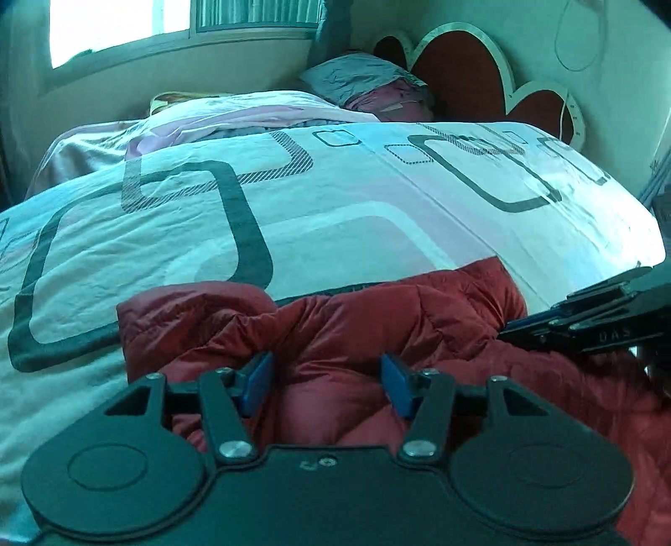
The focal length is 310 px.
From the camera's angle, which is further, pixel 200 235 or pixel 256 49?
pixel 256 49

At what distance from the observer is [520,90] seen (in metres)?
0.98

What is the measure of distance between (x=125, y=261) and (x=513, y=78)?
5.192 feet

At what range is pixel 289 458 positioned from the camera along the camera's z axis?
58 mm

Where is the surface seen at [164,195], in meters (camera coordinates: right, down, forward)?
(-0.159, -0.086, 0.261)

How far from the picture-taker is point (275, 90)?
1533 millimetres

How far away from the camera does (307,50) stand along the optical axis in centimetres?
146.3

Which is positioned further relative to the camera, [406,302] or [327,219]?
[327,219]

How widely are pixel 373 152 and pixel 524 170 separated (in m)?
0.29

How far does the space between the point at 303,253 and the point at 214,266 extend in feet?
0.21

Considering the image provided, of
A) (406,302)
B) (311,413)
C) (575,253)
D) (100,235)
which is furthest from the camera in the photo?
(575,253)

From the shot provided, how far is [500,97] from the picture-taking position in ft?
3.56

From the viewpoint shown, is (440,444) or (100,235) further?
(100,235)

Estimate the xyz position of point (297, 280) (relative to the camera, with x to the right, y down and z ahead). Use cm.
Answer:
(-2.1, -0.3, 20.0)

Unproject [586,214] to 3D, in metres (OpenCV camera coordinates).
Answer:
(0.414, -0.115, 0.367)

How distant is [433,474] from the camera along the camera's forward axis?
0.172 ft

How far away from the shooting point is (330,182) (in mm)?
297

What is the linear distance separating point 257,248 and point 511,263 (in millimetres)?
211

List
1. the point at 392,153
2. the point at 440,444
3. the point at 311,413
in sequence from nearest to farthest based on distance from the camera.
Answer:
the point at 440,444 → the point at 311,413 → the point at 392,153

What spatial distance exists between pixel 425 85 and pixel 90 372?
65.95 inches

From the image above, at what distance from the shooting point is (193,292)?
140mm

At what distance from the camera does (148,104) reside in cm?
119.5

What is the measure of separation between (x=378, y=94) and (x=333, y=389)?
140.8 cm
